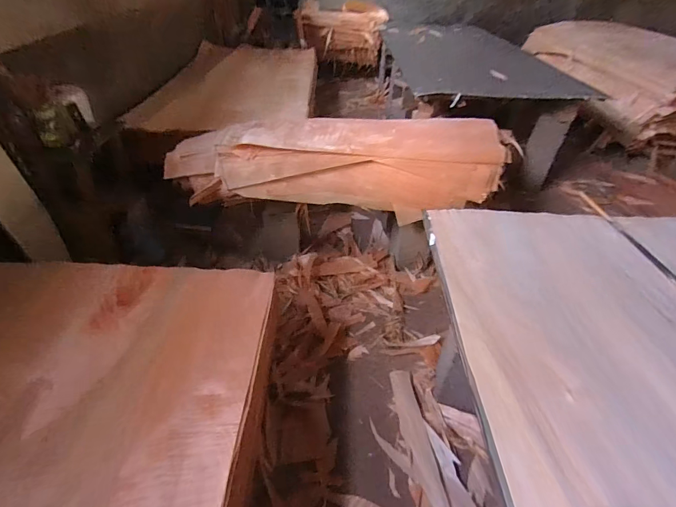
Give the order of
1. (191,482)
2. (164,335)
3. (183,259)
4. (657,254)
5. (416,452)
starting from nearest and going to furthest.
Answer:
(191,482)
(657,254)
(164,335)
(416,452)
(183,259)

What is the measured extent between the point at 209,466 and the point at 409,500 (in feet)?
2.571

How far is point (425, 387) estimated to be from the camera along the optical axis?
1.602 m

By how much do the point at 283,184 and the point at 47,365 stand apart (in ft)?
3.882

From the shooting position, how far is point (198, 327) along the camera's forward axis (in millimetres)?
1282

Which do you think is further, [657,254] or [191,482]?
[657,254]

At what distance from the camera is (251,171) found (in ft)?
5.802

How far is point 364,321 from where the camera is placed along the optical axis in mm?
1879

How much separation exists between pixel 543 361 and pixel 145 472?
0.989 meters

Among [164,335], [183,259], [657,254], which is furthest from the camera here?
[183,259]

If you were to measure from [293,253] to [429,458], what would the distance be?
125.8 cm

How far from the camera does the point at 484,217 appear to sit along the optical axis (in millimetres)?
1209

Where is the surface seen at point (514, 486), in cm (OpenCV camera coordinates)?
(30.5, 40.3, 61.6)

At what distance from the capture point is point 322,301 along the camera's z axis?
202.0 cm

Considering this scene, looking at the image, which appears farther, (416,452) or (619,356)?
(416,452)

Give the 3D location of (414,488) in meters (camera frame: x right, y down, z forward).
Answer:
(0.282, 0.864, 1.309)

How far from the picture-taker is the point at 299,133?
1.882 meters

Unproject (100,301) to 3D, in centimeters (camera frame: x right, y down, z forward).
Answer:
(-89.2, 18.1, 133.9)

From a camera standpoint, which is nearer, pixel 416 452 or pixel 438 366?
pixel 416 452

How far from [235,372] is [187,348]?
22.8 cm

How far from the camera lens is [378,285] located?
210.1 cm

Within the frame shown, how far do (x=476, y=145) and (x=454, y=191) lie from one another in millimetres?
262

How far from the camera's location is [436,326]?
1945 millimetres
